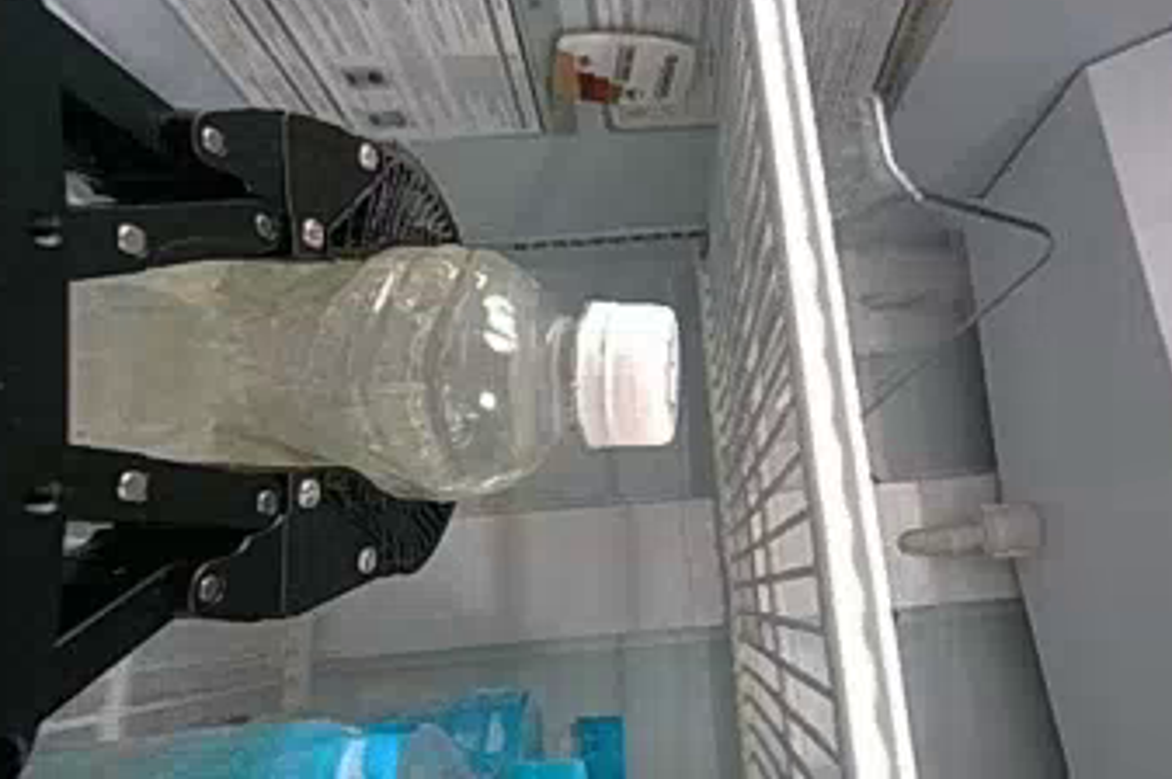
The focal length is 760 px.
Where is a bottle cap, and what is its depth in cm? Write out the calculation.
Location: (631, 332)
Edge pixels: (627, 304), (627, 443)
Apparent size = 443 − 304 = 139 px
Real size ≈ 2.7 cm
Depth = focal length × real size / apparent size = 760 × 2.7 / 139 = 14.8 cm
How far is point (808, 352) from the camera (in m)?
0.193
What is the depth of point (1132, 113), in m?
0.385
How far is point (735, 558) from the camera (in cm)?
47.3
